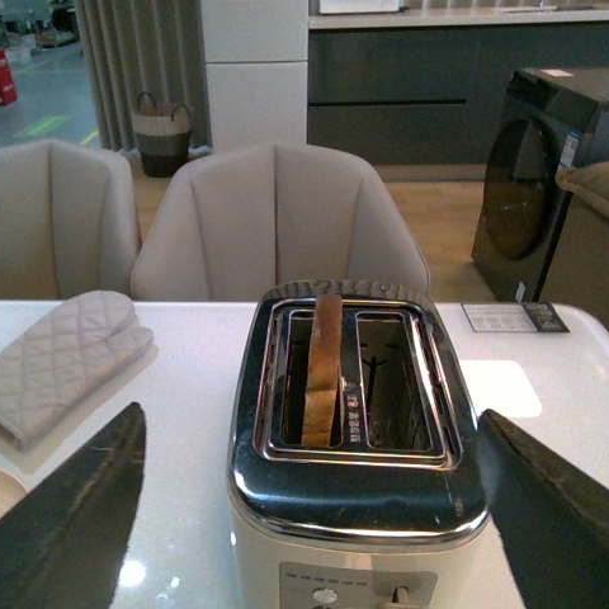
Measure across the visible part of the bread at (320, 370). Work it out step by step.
True span ~ 1.9 cm
Edges: (307, 369), (338, 372)
Span in the image = sqrt((338 - 307)**2 + (372 - 369)**2) = 31 px
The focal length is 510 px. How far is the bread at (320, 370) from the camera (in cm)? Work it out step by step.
Distance from the camera = focal length * true span / span in the image = 510 * 1.9 / 31 = 31.3 cm
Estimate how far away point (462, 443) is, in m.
0.296
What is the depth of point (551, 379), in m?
0.627
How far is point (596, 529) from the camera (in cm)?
6.9
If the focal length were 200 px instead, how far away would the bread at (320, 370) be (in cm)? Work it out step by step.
Distance from the camera = focal length * true span / span in the image = 200 * 1.9 / 31 = 12.3 cm
